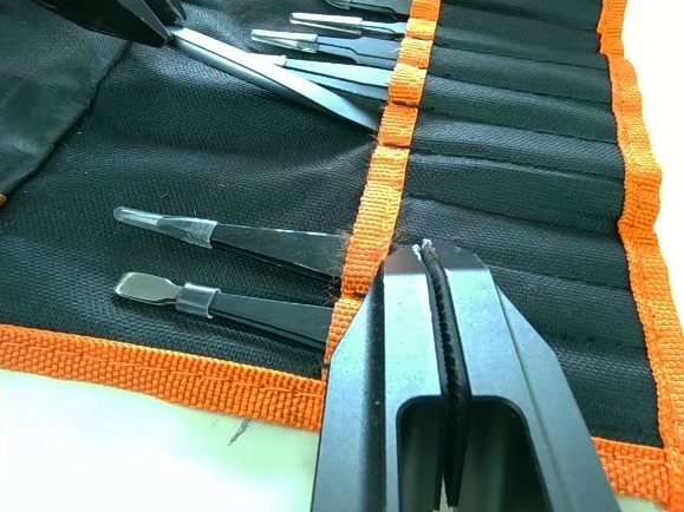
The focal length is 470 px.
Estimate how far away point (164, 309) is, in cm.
10.0
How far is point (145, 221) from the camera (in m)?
0.109
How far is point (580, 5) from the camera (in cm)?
15.9
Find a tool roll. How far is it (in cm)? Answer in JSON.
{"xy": [502, 155], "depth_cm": 12.4}
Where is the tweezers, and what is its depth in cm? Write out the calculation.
Position in the image: (376, 52)
Opposite edges: (251, 37), (397, 55)
Size in the image = √((397 - 251)² + (55 - 37)²) = 147 px
Actual size ≈ 4.9 cm
Distance = focal length × actual size / size in the image = 470 × 4.9 / 147 = 15.7 cm
